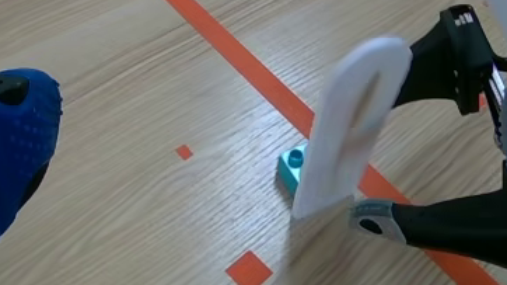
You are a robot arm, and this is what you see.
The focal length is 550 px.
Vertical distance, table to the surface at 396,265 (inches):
0.0
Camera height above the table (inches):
12.5
